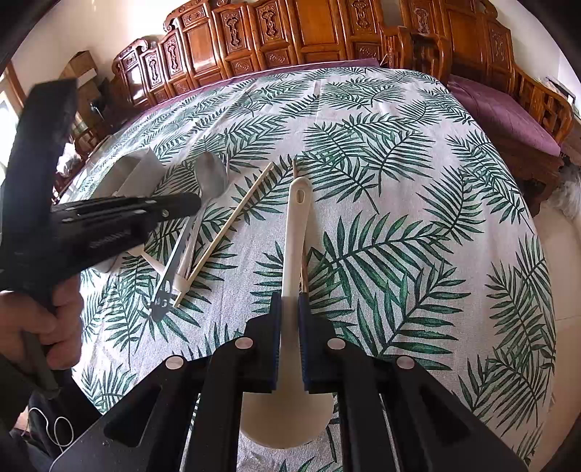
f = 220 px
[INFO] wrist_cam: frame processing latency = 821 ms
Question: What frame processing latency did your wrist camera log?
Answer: 821 ms

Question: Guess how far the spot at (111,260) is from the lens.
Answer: 23.9 cm.

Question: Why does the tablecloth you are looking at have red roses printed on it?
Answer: It doesn't have red roses; it is printed with green palm-like leaves on a pale background.

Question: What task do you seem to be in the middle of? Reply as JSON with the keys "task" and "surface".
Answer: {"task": "handling kitchen utensils with grippers", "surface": "table"}

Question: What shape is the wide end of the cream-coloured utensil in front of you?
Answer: It is broad and flat with rounded edges, like a paddle.

